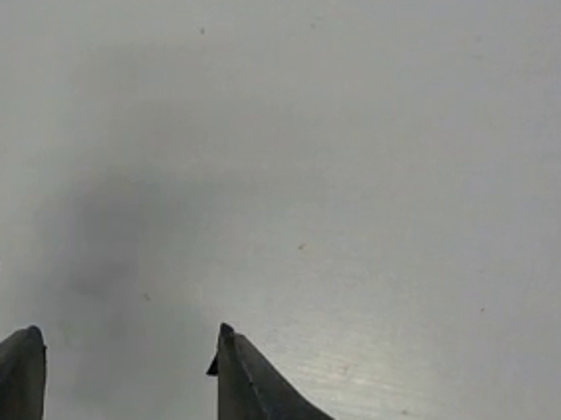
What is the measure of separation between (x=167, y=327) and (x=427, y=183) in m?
0.18

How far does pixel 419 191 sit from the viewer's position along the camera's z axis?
0.47 meters

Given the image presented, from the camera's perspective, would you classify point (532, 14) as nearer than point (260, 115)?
Yes

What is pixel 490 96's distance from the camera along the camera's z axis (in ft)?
1.56

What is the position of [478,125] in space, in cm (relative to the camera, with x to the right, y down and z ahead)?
(11.1, -4.7, 47.2)

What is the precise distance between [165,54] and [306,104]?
120 mm

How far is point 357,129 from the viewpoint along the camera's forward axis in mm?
495

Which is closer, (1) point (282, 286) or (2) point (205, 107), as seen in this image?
(1) point (282, 286)

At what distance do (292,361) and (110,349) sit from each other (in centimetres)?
12.5

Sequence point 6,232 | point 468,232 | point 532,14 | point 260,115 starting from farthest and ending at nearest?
point 6,232 > point 260,115 > point 532,14 > point 468,232

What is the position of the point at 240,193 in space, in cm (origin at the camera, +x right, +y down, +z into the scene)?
(-2.7, -1.1, 50.8)

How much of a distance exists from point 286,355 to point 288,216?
0.284 ft

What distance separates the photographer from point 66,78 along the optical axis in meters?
0.59

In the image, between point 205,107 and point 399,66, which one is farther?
point 205,107

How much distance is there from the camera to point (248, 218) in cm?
49.9

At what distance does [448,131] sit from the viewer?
0.48 m

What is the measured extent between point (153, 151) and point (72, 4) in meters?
0.16

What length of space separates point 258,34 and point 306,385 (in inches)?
9.47

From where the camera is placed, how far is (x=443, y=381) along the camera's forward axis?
43.0cm

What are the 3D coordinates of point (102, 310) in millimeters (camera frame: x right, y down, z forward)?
(-120, 67, 513)

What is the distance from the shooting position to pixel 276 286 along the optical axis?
1.569 feet

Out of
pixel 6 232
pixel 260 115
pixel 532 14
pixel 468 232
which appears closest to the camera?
pixel 468 232

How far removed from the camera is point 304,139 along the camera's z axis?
1.658 ft
